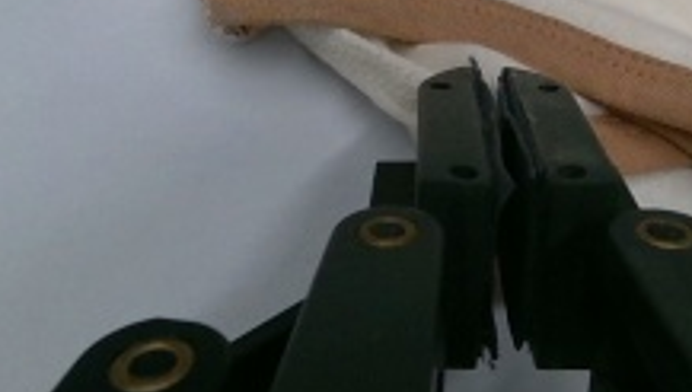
<question>Does the camera see the surface at (39, 74) from a shorter distance than the surface at (460, 256)?</question>
<answer>No.</answer>
<question>Does the camera see the surface at (575, 240) from a shorter distance than the surface at (90, 141)?</question>
<answer>Yes.</answer>
<question>Does the camera see the surface at (585, 183) from a shorter distance than the surface at (49, 380)?</question>
<answer>Yes.</answer>
